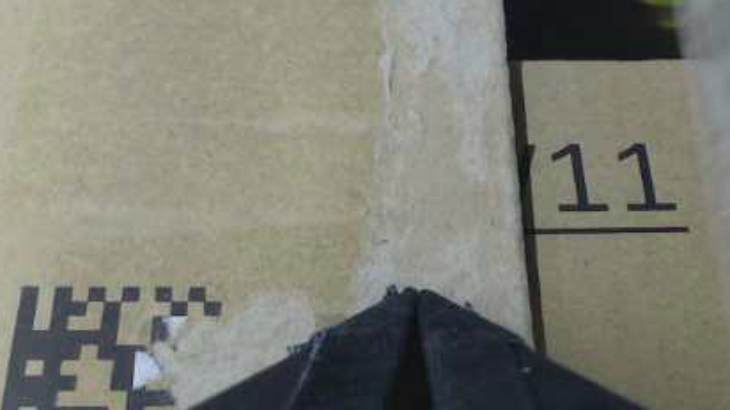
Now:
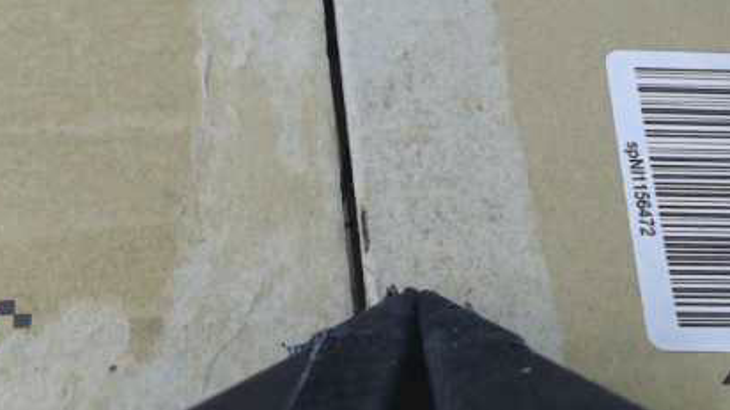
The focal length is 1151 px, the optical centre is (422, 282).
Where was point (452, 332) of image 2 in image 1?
on the gripper
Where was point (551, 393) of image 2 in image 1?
on the gripper
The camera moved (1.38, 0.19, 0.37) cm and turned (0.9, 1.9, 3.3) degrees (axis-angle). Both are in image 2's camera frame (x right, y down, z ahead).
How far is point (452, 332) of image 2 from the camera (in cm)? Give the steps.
Same point in image 1: it moves with the camera, so can't triangulate
Depth by eye ~ 14.0 cm
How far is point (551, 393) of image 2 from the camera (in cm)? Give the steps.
Same point in image 1: it moves with the camera, so can't triangulate
Depth by eye ~ 11.5 cm
